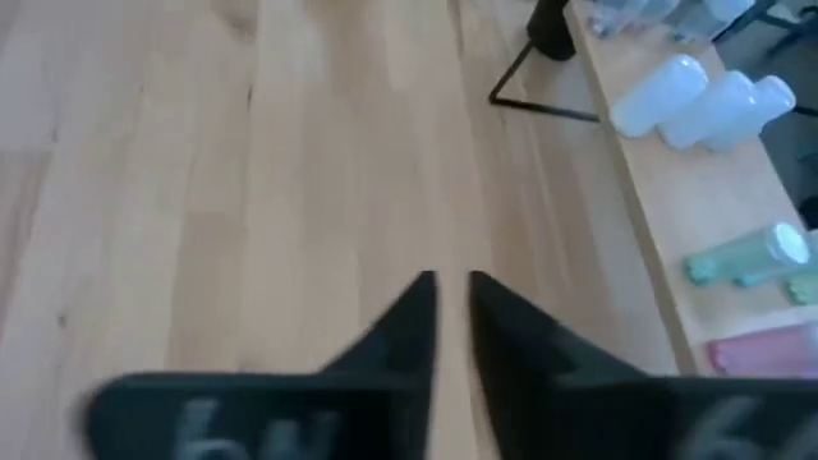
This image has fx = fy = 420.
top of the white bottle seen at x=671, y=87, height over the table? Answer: approx. 0.212 m
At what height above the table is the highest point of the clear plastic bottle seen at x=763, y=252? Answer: approx. 0.209 m
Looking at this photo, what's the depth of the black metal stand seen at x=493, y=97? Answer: approx. 0.525 m
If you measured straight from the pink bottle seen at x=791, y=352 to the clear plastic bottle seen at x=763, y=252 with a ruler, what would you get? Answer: approx. 0.058 m
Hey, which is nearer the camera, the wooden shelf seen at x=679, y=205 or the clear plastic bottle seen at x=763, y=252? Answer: the clear plastic bottle
